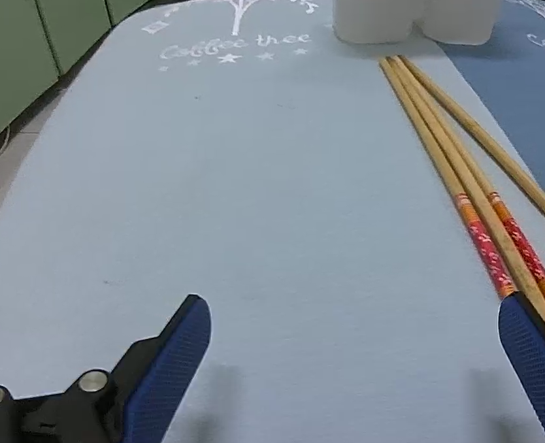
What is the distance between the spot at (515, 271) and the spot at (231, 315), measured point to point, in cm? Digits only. 12.1
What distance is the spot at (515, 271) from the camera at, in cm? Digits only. 14.7
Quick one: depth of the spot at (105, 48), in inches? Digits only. 14.1
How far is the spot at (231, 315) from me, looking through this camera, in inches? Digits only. 6.3
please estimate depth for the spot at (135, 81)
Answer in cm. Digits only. 29.9
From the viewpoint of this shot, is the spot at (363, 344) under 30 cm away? yes
